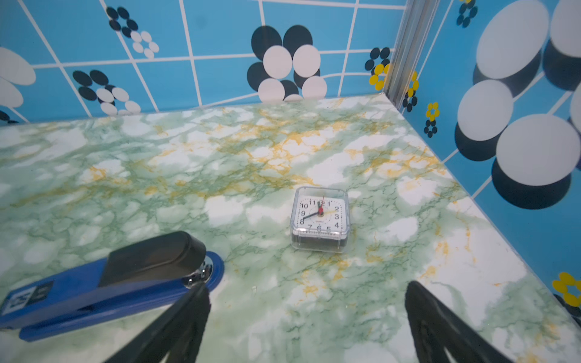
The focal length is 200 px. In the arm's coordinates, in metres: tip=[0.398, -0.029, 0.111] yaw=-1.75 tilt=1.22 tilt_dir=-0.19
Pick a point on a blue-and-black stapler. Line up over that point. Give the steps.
Blue-and-black stapler: at (148, 273)
Spot straight below the gripper: (295, 331)
Error right in the picture: about -0.109 m
Error up in the picture: about 0.027 m
Picture right, in the arm's axes = (cos(yaw), sin(yaw)) = (cos(-1.75), sin(-1.75)) = (-0.178, -0.984)
Picture up, in the arm's axes = (-sin(yaw), cos(yaw)) = (0.984, -0.178)
Move = error right * picture right + error up * picture up = -0.109 * (-0.178, -0.984) + 0.027 * (0.984, -0.178) = (0.046, 0.102) m
Target = tip + move = (0.398, -0.029) + (0.046, 0.102) = (0.444, 0.073) m
Length of the move = sqrt(0.046^2 + 0.102^2) = 0.112 m
Lined up already (within 0.02 m)? 0.112 >= 0.02, so no
